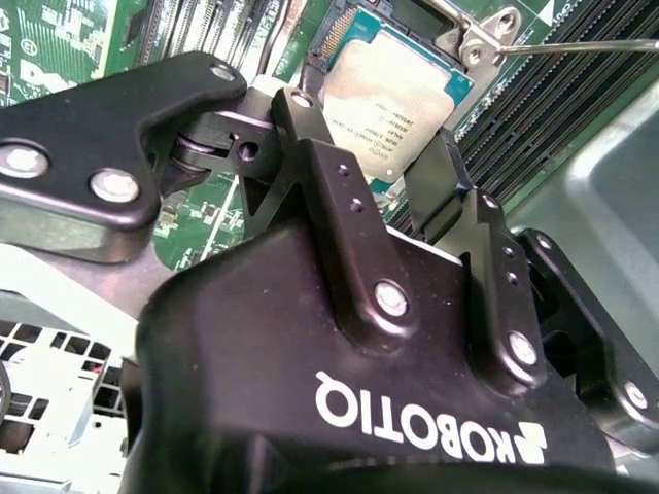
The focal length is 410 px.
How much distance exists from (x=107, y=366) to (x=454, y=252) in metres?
0.225

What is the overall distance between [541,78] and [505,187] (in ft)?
0.155

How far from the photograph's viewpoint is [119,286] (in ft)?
0.199

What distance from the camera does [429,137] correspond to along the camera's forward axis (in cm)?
13.7

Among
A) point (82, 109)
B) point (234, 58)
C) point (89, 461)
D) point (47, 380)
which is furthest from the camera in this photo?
point (47, 380)

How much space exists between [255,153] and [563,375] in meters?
0.090

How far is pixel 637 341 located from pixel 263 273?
0.127 m

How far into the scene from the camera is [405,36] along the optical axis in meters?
0.122

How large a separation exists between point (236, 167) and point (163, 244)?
0.386 feet

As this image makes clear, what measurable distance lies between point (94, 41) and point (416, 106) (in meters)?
0.111

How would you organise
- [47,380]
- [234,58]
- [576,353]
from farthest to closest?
[47,380], [234,58], [576,353]

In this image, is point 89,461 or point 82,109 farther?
point 89,461

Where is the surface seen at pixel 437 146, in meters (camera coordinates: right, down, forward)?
(0.036, -0.033, 0.135)

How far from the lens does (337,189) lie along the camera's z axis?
2.98 inches

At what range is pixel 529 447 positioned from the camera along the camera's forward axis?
0.205 ft

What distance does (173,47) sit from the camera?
137 millimetres

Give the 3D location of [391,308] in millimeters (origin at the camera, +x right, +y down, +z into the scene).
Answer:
(9, 9, 61)

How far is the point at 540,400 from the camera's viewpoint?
0.232 ft

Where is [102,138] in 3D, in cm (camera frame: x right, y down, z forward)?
(-3.6, -1.7, 6.4)

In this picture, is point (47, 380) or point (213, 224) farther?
point (47, 380)

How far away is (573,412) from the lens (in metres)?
0.073

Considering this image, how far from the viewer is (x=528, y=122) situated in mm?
158

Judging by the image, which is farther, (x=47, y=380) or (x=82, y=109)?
(x=47, y=380)
